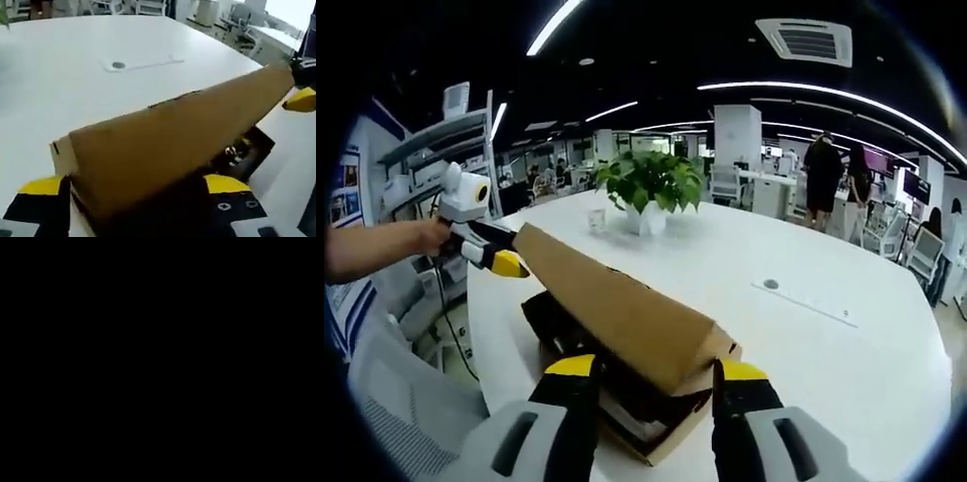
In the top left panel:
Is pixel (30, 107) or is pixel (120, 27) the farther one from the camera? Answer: pixel (120, 27)
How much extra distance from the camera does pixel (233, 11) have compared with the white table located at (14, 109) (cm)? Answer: 383.7 centimetres
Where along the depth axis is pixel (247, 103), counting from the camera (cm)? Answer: 15.5 centimetres
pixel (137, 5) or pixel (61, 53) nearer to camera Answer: pixel (61, 53)
